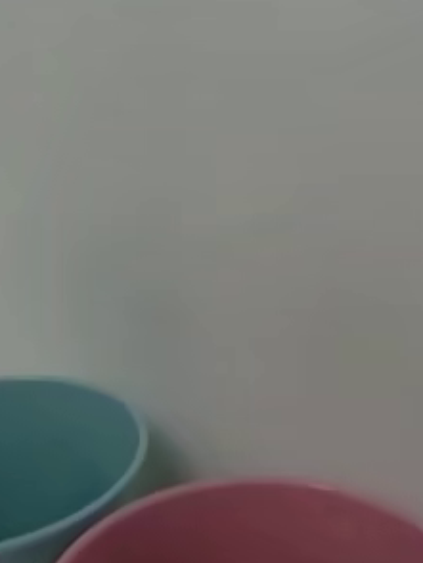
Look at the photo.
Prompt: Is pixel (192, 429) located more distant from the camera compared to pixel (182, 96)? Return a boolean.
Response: True

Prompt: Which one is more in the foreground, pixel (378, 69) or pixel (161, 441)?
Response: Pixel (378, 69).

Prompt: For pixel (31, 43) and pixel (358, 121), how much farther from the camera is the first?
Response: 0.109 meters.

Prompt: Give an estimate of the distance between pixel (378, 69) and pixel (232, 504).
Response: 0.200 meters.

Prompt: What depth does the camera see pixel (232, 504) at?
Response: 0.348 meters.

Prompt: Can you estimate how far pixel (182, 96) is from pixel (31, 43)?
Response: 0.116 meters.

